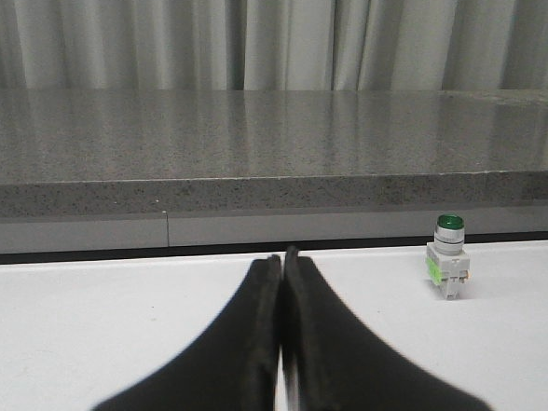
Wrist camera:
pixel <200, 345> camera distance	7.8 centimeters
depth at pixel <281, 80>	109.9 centimeters
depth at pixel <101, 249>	53.6 centimeters
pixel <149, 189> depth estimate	50.0 centimeters
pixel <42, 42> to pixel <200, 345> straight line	113.4 centimeters
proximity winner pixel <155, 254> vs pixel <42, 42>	pixel <155, 254>
